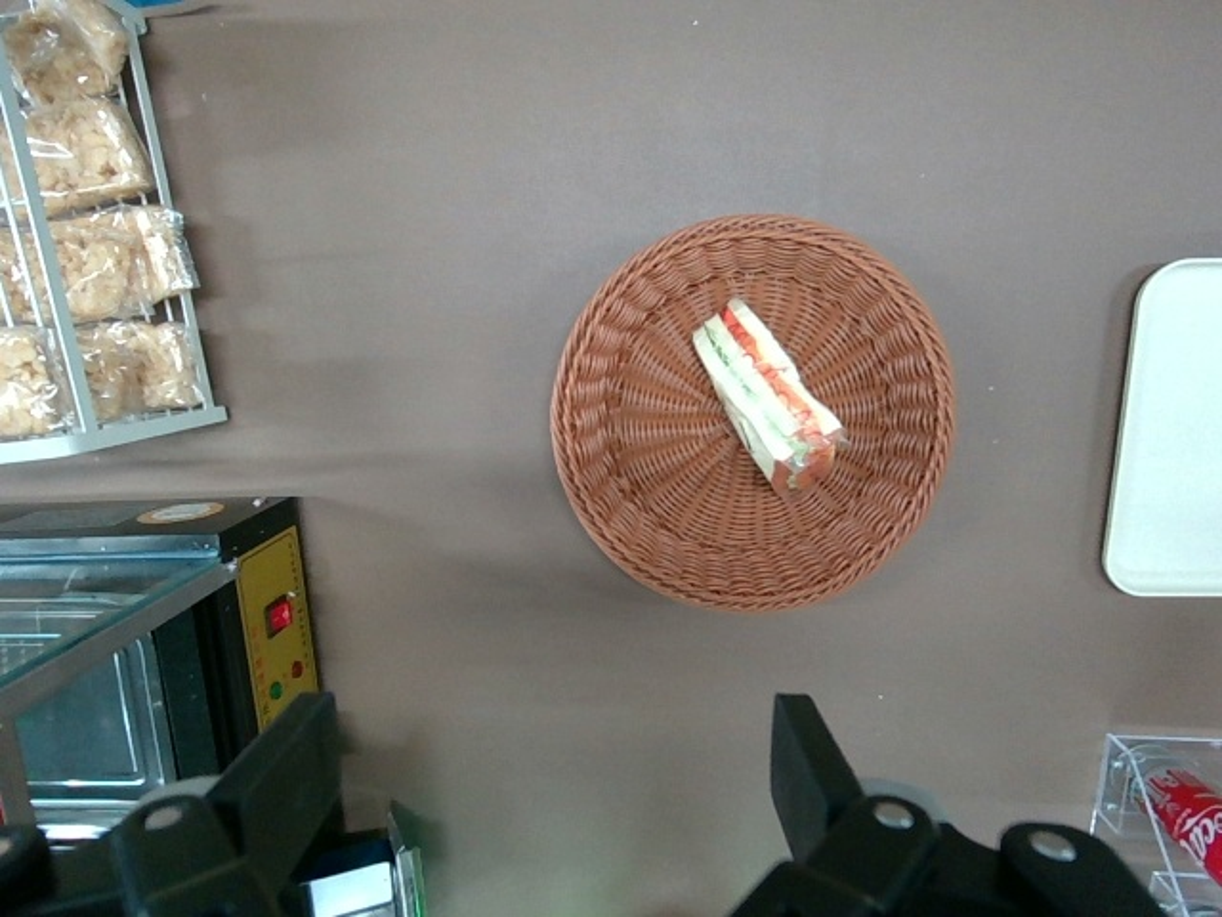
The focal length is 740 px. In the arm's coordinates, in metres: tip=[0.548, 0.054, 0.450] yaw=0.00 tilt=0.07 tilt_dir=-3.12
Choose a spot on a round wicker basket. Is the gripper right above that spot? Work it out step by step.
Round wicker basket: pixel (629, 440)
Going straight down, the gripper lands at: (635, 441)
Gap right in the picture ≈ -0.005 m
Gap up in the picture ≈ 0.001 m
Picture right, in the arm's axes = (cos(yaw), sin(yaw)) = (cos(0.00), sin(0.00)) = (1.000, 0.000)
Picture up, in the arm's axes = (-sin(yaw), cos(yaw)) = (0.000, 1.000)
Move = gap right × picture right + gap up × picture up = -0.005 × (1.000, 0.000) + 0.001 × (0.000, 1.000) = (-0.005, 0.001) m
Goal = tip + move = (0.548, 0.054) + (-0.005, 0.001) = (0.543, 0.055) m
Length of the move = √((-0.005)² + 0.001²) = 0.005 m
Lined up (within 0.02 m)? 0.005 < 0.02, so yes
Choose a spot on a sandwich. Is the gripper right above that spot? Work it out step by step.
Sandwich: pixel (766, 394)
Going straight down, the gripper lands at: (635, 441)
Gap right in the picture ≈ 0.092 m
Gap up in the picture ≈ 0.044 m
Picture right, in the arm's axes = (cos(yaw), sin(yaw)) = (cos(0.00), sin(0.00)) = (1.000, 0.000)
Picture up, in the arm's axes = (-sin(yaw), cos(yaw)) = (0.000, 1.000)
Move = gap right × picture right + gap up × picture up = 0.092 × (1.000, 0.000) + 0.044 × (0.000, 1.000) = (0.092, 0.044) m
Goal = tip + move = (0.548, 0.054) + (0.092, 0.044) = (0.640, 0.098) m
Length of the move = √(0.092² + 0.044²) = 0.102 m
Lined up (within 0.02 m)? 0.102 ≥ 0.02, so no
